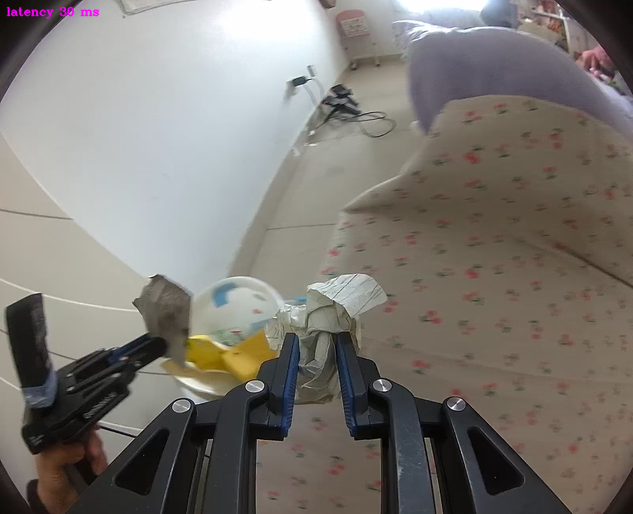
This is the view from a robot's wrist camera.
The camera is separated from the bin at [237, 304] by 36.5 centimetres.
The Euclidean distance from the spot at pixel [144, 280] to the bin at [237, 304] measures 18.3 centimetres.
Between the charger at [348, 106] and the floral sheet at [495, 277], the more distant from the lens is the charger.
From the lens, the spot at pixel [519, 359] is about 14.9 centimetres away.
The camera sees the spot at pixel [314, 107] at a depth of 114.5 centimetres.
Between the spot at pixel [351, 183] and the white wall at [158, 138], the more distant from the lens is the spot at pixel [351, 183].
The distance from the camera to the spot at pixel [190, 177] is 53.0 centimetres.
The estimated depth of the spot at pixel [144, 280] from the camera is 34.7 centimetres.
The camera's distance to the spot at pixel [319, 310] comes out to 13.4 centimetres.
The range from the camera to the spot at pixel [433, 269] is 22.2 centimetres.
